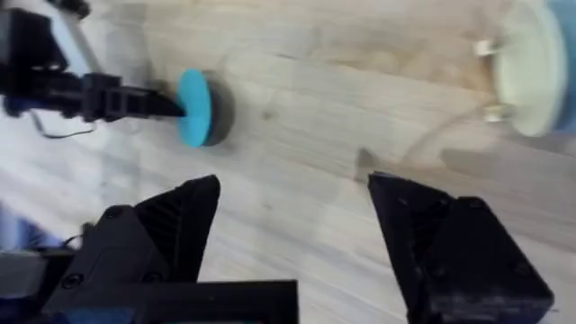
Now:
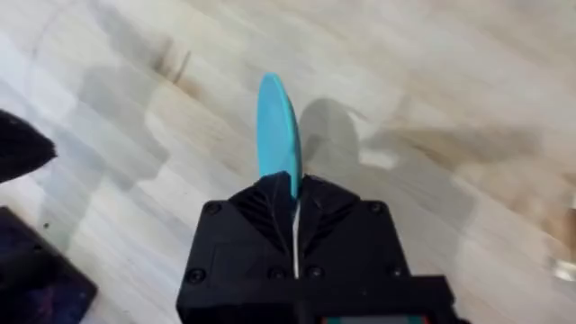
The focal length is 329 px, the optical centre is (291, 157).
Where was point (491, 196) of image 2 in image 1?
[412, 77]
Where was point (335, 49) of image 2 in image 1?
[257, 15]
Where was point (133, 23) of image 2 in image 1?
[127, 61]
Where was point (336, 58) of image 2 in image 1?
[259, 22]
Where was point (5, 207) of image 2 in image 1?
[89, 226]
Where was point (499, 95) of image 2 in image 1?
out of view
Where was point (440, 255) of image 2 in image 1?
[389, 143]
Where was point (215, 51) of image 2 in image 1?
[181, 56]
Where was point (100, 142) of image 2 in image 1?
[131, 155]
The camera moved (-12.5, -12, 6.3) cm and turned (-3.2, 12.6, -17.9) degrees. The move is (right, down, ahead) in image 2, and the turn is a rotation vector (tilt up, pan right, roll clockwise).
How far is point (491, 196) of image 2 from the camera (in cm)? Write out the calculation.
Same point in image 1: (412, 77)
Lens distortion: small
Without the rotation = (412, 77) rotated by (3.2, -12.6, 17.9) degrees = (357, 91)
Shift in x = 357 - 491 = -134 px
Pixels from centre = 357 - 291 = 66 px
Depth = (focal length * move right - pixels from centre * move ahead) / shift = (329 * (-12.5) - 66 * 6.3) / (-134) = (-4112.5 - 415.8) / (-134) = -4528.3 / (-134) = 33.8 cm
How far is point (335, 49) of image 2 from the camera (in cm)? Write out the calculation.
Same point in image 1: (257, 15)
Lens distortion: small
Without the rotation = (257, 15) rotated by (3.2, -12.6, 17.9) degrees = (232, -28)
Shift in x = 232 - 335 = -103 px
Pixels from centre = 232 - 291 = -59 px
Depth = (focal length * move right - pixels from centre * move ahead) / shift = (329 * (-12.5) - (-59) * 6.3) / (-103) = (-4112.5 - (-371.7)) / (-103) = -3740.8 / (-103) = 36.3 cm
